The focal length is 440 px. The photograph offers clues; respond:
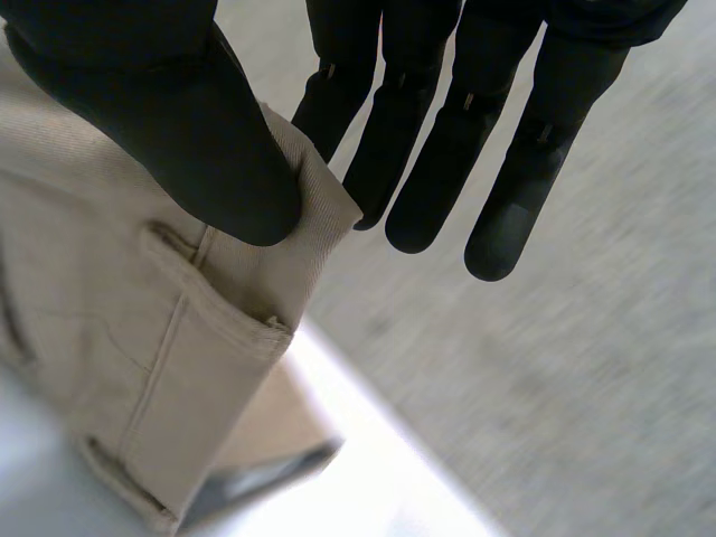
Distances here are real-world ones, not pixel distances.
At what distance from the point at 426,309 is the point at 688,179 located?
34.1cm

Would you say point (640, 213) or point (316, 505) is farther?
point (640, 213)

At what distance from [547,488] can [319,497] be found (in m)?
0.355

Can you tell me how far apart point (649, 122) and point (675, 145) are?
0.040 meters

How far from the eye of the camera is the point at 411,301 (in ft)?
1.924

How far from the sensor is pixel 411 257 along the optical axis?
1.924 feet

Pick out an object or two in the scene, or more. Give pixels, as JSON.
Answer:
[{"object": "tan cloth", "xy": [144, 358]}]

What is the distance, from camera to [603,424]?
20.87 inches

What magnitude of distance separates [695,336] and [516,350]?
0.199 m

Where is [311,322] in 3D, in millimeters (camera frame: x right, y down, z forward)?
(-59, 81, 618)

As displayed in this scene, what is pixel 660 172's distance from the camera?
51.4 centimetres

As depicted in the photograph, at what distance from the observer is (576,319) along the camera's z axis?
0.538 m

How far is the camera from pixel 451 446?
1.878ft

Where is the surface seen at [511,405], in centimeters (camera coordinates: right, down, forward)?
(20.0, 17.8, 55.5)

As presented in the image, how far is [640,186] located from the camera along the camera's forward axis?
52.0 cm

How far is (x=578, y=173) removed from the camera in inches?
21.14

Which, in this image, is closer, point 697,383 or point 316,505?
point 316,505
